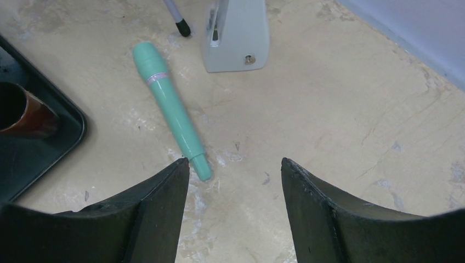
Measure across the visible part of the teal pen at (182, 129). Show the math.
Actual size: about 23.4 cm
Opposite edges: (139, 43), (207, 179)
Size in the image = sqrt((207 - 139)^2 + (179 - 43)^2) = 152 px
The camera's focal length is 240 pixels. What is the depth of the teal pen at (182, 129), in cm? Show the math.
Depth = focal length * actual size / size in the image = 240 * 23.4 / 152 = 36.9 cm
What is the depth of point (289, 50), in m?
0.433
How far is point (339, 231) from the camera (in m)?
0.070
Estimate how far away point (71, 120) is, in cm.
37.3
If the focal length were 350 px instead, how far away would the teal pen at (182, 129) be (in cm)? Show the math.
Depth = focal length * actual size / size in the image = 350 * 23.4 / 152 = 53.9 cm
